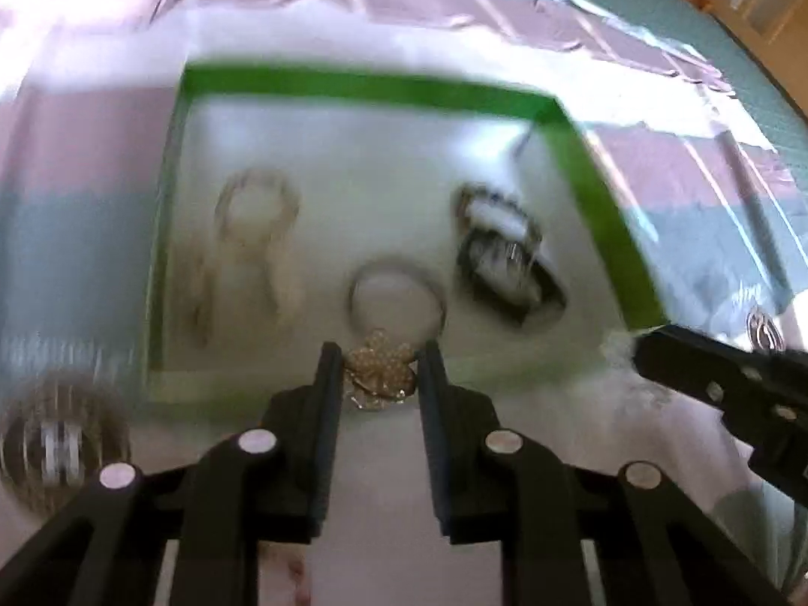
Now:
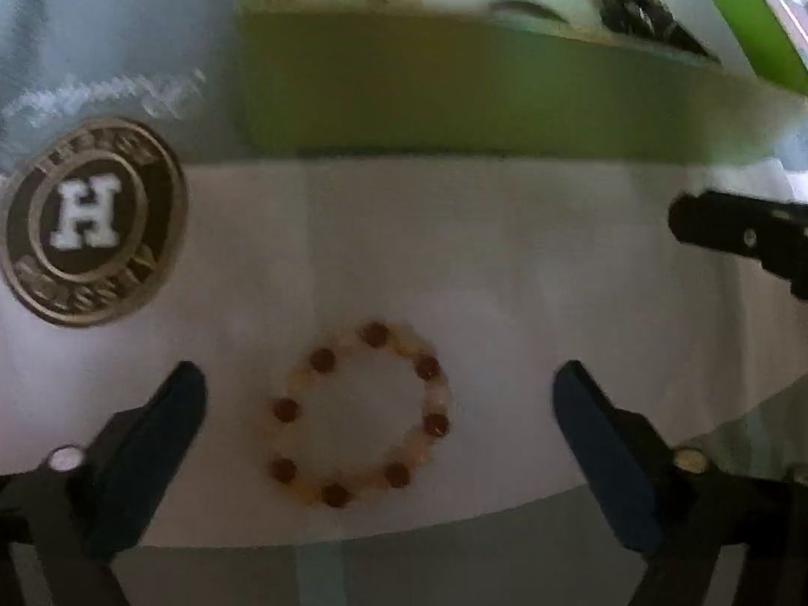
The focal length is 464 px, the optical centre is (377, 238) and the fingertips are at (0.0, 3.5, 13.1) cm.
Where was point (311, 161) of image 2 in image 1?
[216, 428]
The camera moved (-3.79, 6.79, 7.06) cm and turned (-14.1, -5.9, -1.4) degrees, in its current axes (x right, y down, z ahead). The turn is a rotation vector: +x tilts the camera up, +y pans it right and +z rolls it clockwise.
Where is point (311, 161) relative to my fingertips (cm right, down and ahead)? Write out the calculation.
In image 1: (216, 428)
Lens distortion: too large to triangulate
Depth ≈ 16.6 cm
Right of the camera = (x − centre x) × depth ÷ focal length = (311 − 377) × 16.6 ÷ 464 = -2.4 cm
Down from the camera = (y − centre y) × depth ÷ focal length = (161 − 238) × 16.6 ÷ 464 = -2.8 cm
Offset = (right, down, depth) − fingertips = (-2.4, -2.8, 16.6) − (0.0, 3.5, 13.1) = (-2.4, -6.3, 3.5) cm
Between the fingers? no
